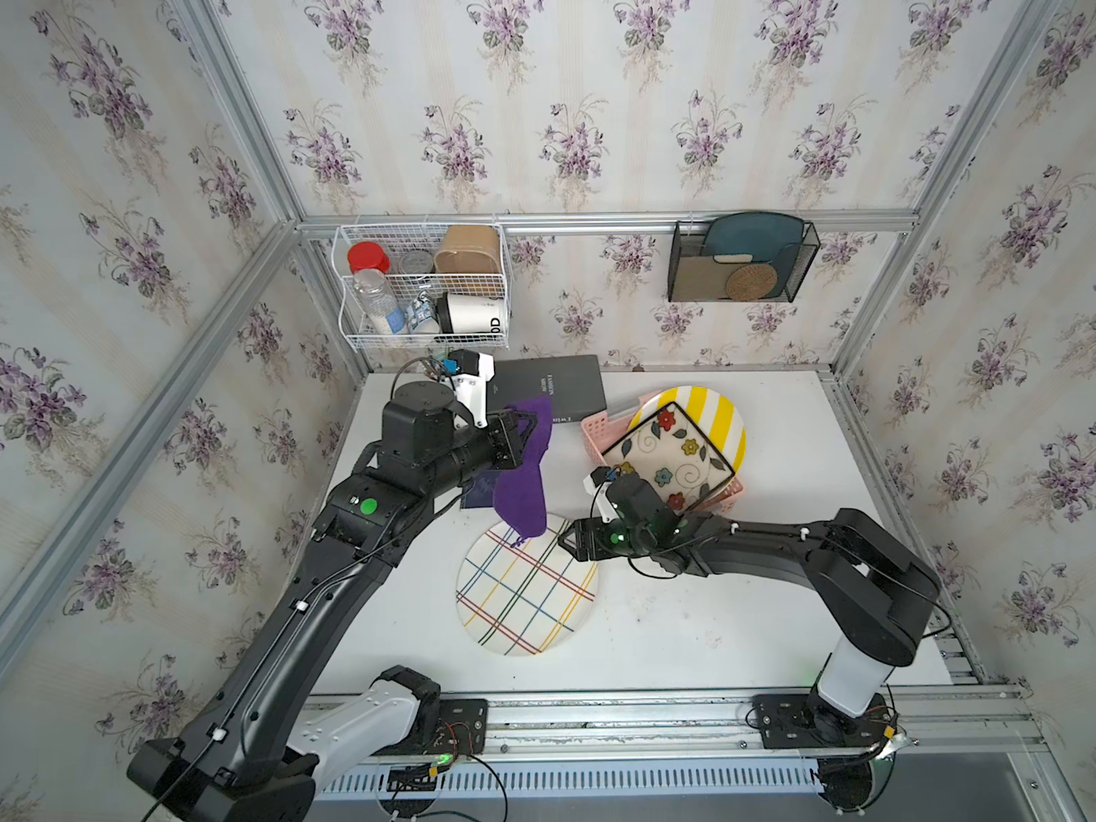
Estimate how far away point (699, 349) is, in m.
1.238
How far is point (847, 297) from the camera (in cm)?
112.2
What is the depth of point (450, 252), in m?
0.904
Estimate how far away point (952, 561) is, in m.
0.917
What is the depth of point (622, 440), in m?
1.049
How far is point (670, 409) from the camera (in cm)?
103.2
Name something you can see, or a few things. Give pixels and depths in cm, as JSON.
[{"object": "brown paper box", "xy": [468, 248], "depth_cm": 89.0}, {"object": "teal plate in holder", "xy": [773, 239], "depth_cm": 96.1}, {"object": "clear plastic bottle", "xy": [377, 303], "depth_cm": 93.8}, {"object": "round cork coaster", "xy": [749, 282], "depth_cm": 99.2}, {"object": "white wire basket", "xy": [403, 286], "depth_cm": 95.4}, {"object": "white cylindrical can", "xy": [457, 313], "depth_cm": 95.0}]
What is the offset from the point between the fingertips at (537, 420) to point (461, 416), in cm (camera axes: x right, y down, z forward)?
-5.8, -0.6, -17.4
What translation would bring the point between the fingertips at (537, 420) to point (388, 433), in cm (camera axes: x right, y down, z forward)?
-12.0, 1.0, -20.0
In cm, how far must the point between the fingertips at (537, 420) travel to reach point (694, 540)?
25.5
